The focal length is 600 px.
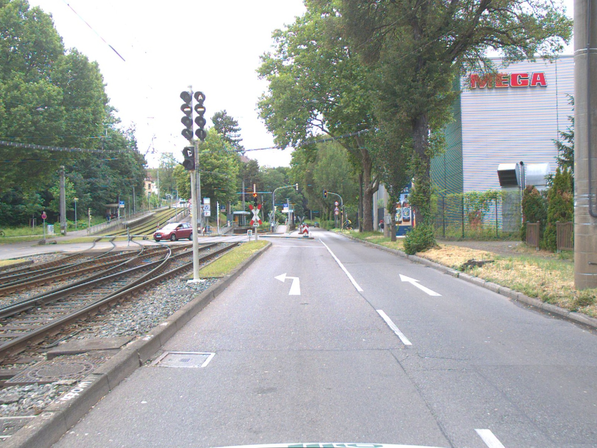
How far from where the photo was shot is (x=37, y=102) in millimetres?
48817

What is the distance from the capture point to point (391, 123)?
2594 cm

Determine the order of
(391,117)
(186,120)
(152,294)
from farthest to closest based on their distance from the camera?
1. (391,117)
2. (186,120)
3. (152,294)

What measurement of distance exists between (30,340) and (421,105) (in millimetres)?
19599

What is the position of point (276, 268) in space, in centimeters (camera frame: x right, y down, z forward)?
(-71, 136, 1919)

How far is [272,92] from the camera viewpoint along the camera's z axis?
44.4 meters

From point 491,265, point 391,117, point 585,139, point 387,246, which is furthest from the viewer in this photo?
point 387,246

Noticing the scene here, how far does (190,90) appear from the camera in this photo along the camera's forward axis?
14.6 metres

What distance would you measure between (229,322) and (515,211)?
96.7 feet

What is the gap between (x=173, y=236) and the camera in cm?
5105

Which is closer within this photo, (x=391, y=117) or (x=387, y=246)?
(x=391, y=117)

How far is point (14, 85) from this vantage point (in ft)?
163

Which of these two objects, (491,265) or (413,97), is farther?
(413,97)

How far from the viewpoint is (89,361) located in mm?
6327

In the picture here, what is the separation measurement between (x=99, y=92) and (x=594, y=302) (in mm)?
55789

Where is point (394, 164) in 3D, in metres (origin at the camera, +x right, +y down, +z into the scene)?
(5.35, -3.15, 33.36)

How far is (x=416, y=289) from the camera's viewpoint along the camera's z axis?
13.8m

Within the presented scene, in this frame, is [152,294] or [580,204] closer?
[580,204]

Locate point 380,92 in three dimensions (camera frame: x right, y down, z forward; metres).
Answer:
(3.46, -5.29, 25.42)

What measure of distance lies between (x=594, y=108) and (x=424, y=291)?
491 centimetres

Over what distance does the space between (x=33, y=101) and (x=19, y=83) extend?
2877 millimetres

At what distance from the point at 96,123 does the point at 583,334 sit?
53.6 metres

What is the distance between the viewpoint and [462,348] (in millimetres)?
7317
